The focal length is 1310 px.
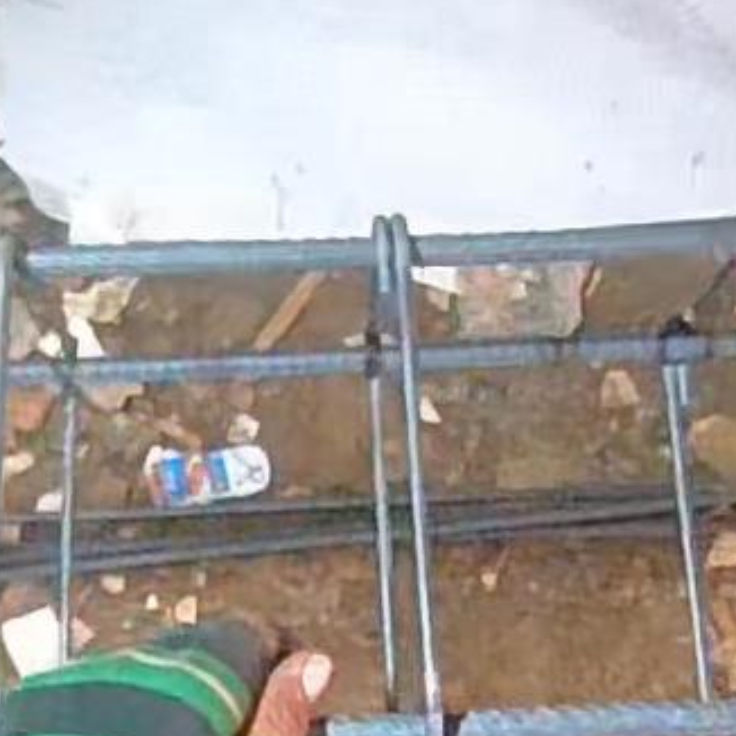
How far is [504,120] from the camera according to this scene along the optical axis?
1636 millimetres

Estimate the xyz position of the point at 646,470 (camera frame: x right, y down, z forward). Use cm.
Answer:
(31.4, 11.7, 149.4)

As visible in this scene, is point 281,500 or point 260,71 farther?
point 260,71

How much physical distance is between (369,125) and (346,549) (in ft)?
1.765

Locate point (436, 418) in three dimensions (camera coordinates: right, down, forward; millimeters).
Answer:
(77, 57, 1472)

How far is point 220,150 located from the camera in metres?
1.570

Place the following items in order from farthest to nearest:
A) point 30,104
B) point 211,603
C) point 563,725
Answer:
point 30,104 → point 211,603 → point 563,725

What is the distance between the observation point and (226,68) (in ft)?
5.278

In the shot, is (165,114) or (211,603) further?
(165,114)

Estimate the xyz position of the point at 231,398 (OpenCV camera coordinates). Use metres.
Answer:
(-0.155, 0.035, 1.471)

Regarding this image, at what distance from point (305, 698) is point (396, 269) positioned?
0.552 ft

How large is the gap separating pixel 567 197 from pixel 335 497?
477mm

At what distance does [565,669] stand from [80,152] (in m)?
0.810

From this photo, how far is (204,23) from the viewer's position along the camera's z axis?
1.622 m

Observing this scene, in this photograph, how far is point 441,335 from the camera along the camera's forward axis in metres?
1.527

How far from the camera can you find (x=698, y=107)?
1656mm

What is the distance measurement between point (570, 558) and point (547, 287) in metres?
0.314

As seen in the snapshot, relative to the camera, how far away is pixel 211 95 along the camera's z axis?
159.2 centimetres

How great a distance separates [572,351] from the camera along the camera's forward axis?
1527mm

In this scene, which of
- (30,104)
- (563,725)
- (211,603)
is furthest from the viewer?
(30,104)

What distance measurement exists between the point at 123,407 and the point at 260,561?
0.228 m

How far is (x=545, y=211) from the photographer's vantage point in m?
1.585

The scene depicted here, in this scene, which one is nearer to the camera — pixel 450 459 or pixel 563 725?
pixel 563 725
